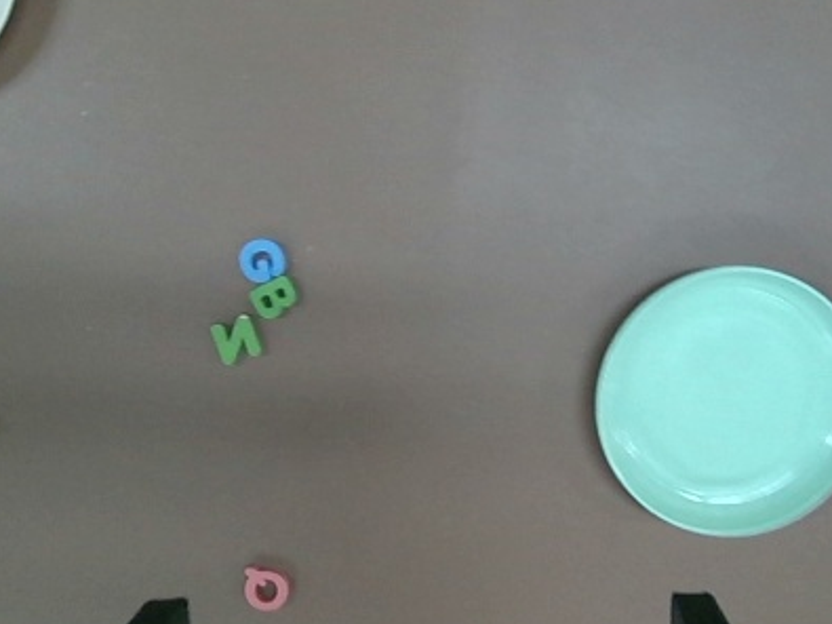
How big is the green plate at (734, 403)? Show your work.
Actual size ≈ 19.8 cm
Edges: (635, 499), (830, 303)
Size in pixels = sqrt((830 - 635)^2 + (499 - 303)^2) = 276 px
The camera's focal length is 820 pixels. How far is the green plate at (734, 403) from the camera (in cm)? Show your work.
Distance = focal length * actual size / size in pixels = 820 * 19.8 / 276 = 58.8 cm
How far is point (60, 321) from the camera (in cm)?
59.8
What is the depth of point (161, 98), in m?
0.579
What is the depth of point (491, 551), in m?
0.623
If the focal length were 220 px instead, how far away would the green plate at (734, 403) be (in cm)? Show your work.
Distance = focal length * actual size / size in pixels = 220 * 19.8 / 276 = 15.8 cm
